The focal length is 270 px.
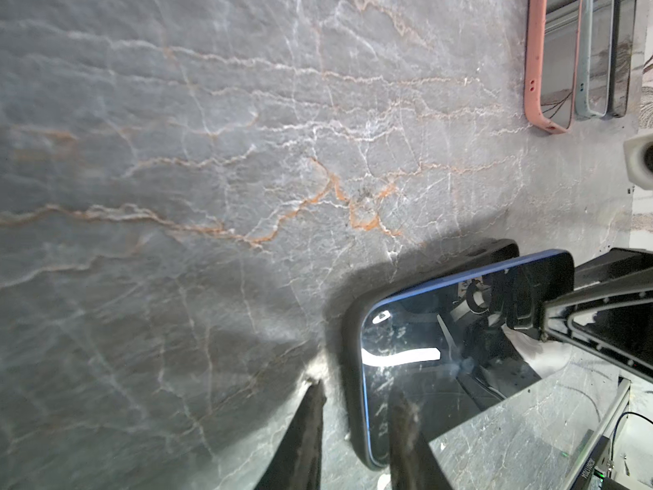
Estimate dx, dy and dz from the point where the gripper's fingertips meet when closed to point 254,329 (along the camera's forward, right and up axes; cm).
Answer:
(0.3, -3.4, 2.3)

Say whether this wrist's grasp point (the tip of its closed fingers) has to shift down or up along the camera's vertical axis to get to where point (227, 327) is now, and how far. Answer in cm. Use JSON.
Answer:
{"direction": "up", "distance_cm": 2.5}

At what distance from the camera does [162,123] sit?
8.0 cm

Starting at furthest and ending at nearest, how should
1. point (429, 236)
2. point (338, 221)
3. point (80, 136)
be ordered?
point (429, 236), point (338, 221), point (80, 136)

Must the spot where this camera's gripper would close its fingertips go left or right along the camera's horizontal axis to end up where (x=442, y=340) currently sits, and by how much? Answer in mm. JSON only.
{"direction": "right", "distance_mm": 46}

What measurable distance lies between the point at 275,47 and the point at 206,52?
2.2 cm

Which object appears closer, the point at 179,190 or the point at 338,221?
the point at 179,190

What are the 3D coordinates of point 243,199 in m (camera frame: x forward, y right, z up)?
(0.092, -0.026, 0.014)

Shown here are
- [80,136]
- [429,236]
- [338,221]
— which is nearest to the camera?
[80,136]

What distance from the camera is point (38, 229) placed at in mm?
70

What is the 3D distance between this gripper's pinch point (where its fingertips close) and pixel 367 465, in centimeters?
4.6

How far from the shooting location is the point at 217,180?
88 millimetres

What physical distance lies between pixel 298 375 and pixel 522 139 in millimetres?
213

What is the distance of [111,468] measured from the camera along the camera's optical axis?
8.0cm

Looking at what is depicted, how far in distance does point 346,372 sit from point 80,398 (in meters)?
0.08

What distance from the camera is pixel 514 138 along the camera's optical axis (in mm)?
183

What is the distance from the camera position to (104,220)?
7.6 centimetres

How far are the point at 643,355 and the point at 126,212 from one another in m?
0.24

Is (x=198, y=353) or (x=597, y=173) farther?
(x=597, y=173)

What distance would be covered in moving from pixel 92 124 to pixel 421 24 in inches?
5.38

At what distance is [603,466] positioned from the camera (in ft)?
1.20

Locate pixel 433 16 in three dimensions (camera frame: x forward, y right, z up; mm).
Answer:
(131, 54, 107)

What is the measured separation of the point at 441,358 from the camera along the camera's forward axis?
12.8 cm

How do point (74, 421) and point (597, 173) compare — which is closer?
point (74, 421)

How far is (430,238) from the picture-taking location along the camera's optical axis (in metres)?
0.14

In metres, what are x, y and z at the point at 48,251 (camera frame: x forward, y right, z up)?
(0.071, -0.064, -0.001)

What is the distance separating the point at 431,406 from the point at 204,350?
0.11m
